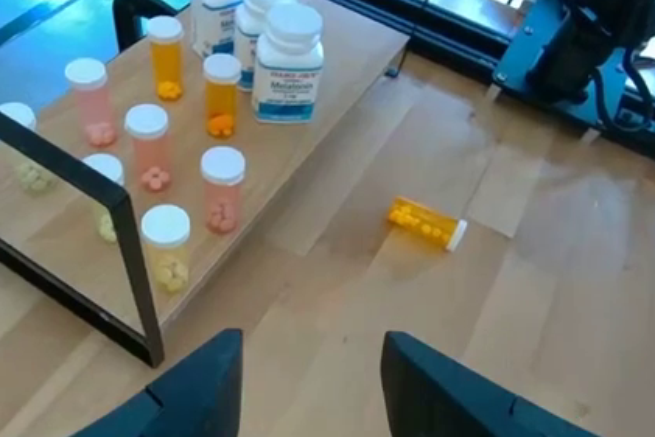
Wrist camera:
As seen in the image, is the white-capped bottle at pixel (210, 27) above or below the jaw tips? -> above
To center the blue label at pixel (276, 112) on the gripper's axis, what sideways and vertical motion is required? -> 0.5 centimetres left and 3.3 centimetres up
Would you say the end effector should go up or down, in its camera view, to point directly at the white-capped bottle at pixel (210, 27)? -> up
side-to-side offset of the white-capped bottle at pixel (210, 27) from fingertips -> 6.0 centimetres left
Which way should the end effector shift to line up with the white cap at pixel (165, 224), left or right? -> left
